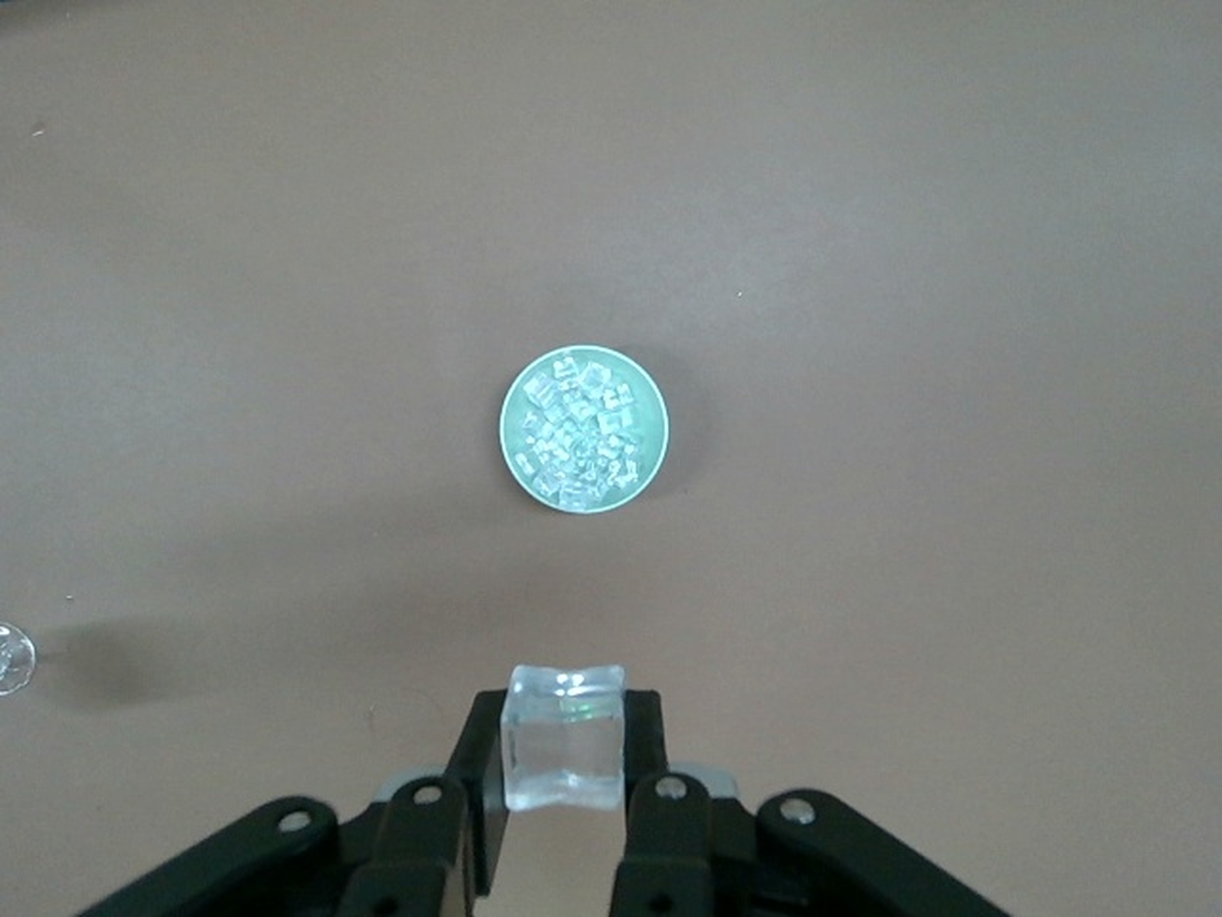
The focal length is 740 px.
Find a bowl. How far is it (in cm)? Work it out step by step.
Location: (585, 428)
Edge pixels: (499, 429), (667, 429)
Size in pixels = 667 - 499 = 168 px
Physical size ≈ 13.5 cm
Depth = focal length * physical size / size in pixels = 740 * 13.5 / 168 = 59.5 cm
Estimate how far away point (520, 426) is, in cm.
60.0
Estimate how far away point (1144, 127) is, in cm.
61.1
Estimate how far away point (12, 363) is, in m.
0.625
